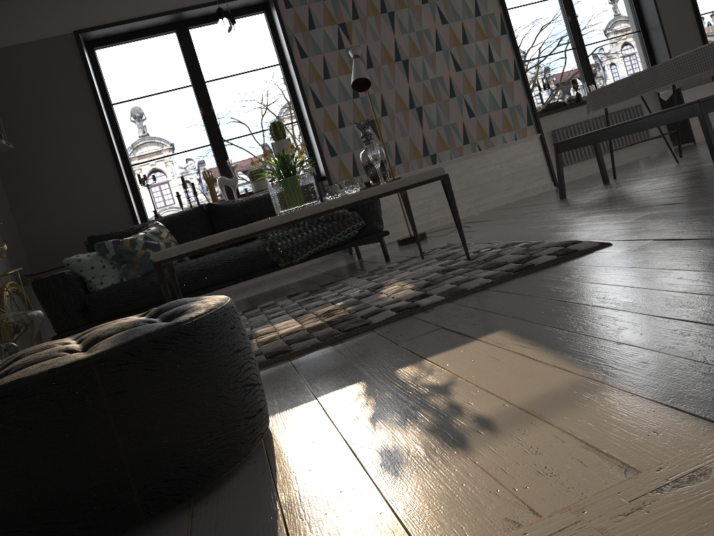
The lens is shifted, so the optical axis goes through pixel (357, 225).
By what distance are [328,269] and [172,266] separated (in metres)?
1.87

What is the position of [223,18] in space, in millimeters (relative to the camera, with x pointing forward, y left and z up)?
(3098, 671, 1040)

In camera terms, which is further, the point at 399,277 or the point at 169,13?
the point at 169,13

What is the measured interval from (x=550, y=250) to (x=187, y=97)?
35.6m

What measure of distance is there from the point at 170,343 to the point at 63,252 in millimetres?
4727

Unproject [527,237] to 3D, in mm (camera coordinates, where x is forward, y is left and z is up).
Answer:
(3395, -938, -65)

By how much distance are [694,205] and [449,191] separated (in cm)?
112

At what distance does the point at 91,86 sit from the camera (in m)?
5.45

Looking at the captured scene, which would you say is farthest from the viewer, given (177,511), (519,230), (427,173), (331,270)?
(331,270)

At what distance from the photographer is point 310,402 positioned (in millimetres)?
1601

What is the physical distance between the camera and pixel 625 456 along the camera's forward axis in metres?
0.89

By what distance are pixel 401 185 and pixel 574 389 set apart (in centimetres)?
191

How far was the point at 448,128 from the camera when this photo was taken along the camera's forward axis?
6.23 m

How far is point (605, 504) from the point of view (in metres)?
0.78

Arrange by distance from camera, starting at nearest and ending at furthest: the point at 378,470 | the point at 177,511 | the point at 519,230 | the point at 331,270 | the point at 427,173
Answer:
the point at 378,470 < the point at 177,511 < the point at 427,173 < the point at 519,230 < the point at 331,270

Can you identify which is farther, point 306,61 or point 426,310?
point 306,61

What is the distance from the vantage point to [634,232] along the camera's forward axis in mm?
2598

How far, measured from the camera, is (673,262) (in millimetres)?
1894

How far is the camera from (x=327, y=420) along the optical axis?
142 cm

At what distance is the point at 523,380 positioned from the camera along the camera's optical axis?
1300 mm

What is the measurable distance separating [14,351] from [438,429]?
2.58m

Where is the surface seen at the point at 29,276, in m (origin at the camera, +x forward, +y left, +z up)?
(5.07, 2.69, -0.41)

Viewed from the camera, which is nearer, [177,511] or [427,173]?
[177,511]
